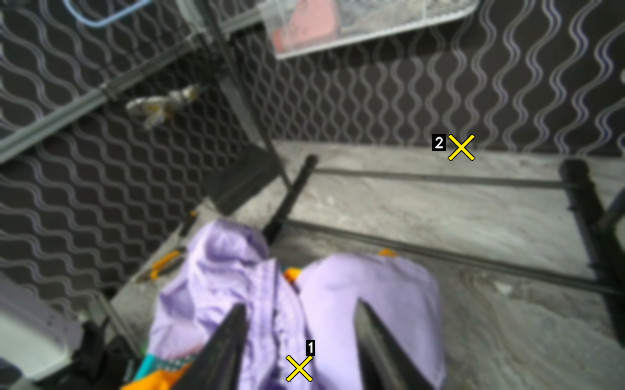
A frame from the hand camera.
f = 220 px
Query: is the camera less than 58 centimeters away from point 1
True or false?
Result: true
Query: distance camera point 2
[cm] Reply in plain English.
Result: I'd estimate 59.5 centimeters.
